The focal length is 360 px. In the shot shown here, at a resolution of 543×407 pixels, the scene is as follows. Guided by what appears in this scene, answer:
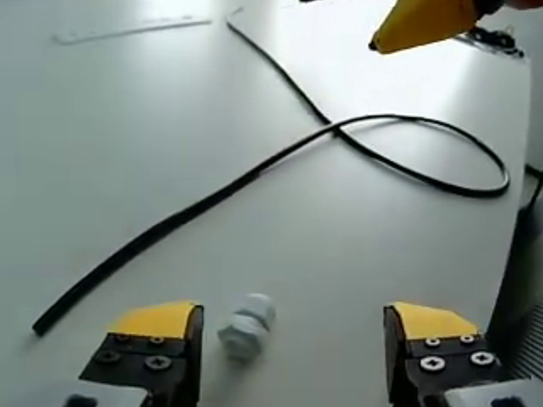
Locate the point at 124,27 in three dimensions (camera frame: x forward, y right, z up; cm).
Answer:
(49.7, -24.3, 27.3)

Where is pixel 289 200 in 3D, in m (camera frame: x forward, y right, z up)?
(0.267, 0.013, 0.002)

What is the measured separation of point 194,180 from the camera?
0.865 feet

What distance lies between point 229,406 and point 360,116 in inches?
13.60

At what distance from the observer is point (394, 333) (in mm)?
99

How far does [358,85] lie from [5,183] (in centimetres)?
45.1

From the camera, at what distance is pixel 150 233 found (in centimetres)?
21.4

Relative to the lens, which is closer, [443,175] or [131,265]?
[131,265]

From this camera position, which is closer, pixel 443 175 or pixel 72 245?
pixel 72 245

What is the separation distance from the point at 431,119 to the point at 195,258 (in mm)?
362

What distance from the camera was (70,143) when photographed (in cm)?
26.3

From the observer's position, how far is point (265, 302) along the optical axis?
7.41 inches

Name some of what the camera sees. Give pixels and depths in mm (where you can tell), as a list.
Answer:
- gland (248,329): 168 mm
- cable (197,211)

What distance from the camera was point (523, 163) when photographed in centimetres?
39.7

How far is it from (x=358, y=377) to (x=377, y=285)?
0.067m

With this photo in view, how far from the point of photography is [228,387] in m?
0.156

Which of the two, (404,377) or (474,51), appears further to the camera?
(474,51)

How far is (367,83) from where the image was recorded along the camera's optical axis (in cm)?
49.8
